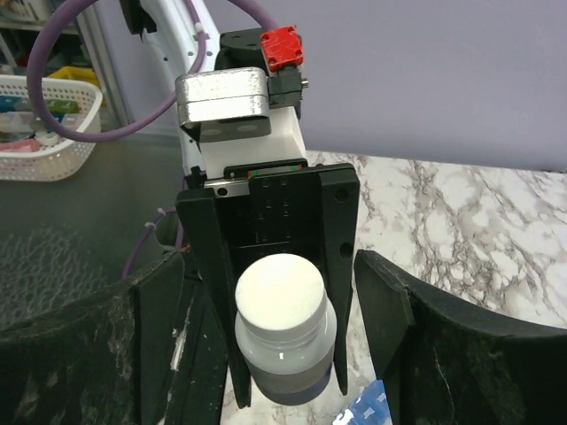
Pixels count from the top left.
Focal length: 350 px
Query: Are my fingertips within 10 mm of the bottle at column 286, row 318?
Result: No.
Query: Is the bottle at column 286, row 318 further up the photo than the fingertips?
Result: No.
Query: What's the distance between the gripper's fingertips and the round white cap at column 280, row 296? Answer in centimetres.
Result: 1.7 cm.
